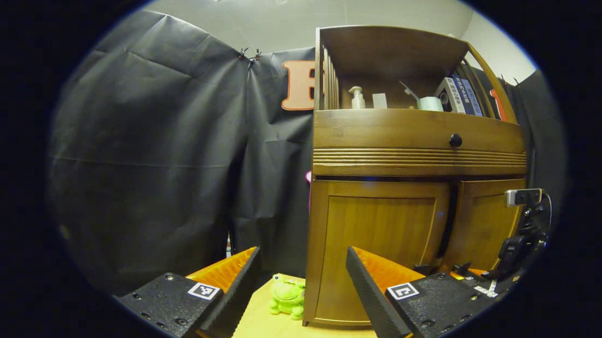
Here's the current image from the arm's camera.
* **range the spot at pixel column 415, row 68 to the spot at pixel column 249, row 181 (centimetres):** 90.3
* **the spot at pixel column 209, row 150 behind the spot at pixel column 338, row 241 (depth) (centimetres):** 24.9
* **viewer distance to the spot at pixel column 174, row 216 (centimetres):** 43.1
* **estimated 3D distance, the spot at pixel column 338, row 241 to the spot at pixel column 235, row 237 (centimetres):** 52.3
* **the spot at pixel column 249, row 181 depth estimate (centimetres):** 72.2
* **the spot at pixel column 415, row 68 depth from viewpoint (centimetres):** 49.0
